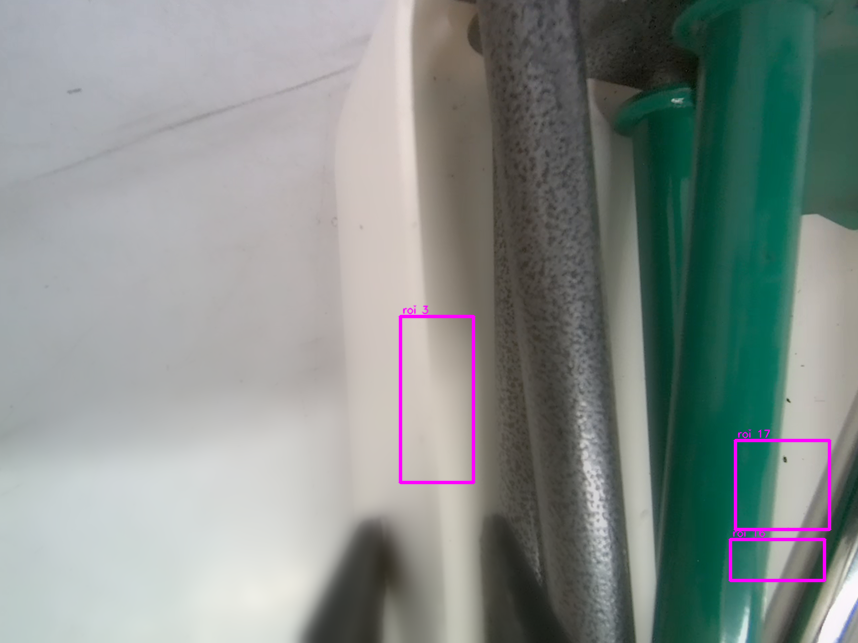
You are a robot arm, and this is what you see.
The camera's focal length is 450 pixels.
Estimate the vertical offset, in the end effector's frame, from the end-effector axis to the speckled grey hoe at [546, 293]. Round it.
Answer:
Up 4 cm
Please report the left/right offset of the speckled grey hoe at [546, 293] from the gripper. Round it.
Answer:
Right 3 cm
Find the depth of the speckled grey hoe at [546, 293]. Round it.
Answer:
About 10 cm
